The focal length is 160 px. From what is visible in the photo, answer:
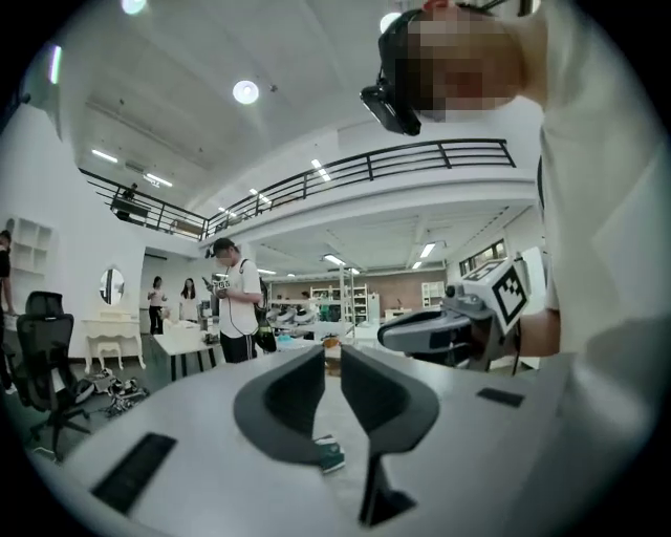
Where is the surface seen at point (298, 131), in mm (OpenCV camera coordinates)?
(-877, -3361, 3111)

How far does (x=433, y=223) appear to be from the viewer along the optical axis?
3.050 meters

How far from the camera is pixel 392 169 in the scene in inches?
93.64

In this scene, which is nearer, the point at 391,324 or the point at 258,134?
the point at 391,324

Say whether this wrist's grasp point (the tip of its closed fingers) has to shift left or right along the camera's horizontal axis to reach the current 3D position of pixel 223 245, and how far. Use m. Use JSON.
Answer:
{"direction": "left", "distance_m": 1.023}

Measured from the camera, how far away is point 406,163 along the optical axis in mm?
2275

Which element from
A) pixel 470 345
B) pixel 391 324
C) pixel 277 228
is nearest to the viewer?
pixel 470 345

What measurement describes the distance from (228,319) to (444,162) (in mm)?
3687

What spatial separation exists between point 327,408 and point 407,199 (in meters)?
2.414

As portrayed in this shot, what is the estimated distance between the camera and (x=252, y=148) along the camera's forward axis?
3621mm

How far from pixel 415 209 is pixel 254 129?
4815 millimetres

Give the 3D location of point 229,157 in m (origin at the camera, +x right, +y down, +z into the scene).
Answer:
(-3.426, -3.622, 3.973)

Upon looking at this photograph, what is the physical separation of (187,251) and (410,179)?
17.716 feet

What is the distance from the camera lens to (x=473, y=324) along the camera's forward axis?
0.424 feet

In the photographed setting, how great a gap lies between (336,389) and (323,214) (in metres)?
2.315

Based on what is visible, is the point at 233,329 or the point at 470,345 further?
the point at 233,329

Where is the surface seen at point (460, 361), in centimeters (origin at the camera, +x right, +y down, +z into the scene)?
(14.7, 10.8, 13.9)

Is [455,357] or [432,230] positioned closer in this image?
[455,357]

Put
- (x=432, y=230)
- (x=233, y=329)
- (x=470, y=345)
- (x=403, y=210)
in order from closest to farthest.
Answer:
1. (x=470, y=345)
2. (x=233, y=329)
3. (x=403, y=210)
4. (x=432, y=230)

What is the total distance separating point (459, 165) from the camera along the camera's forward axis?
1.942 meters

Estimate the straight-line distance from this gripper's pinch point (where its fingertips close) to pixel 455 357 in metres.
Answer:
0.145

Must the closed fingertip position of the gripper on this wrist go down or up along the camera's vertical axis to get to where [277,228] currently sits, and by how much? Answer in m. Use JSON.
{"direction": "up", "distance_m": 0.800}

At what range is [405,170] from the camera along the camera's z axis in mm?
2266

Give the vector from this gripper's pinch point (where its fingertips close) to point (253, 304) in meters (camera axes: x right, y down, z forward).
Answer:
(-0.767, 0.287, 1.263)

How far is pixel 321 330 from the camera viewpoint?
2.314 meters

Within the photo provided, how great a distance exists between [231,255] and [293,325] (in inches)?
66.86

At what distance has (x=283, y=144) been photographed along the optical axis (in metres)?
3.297
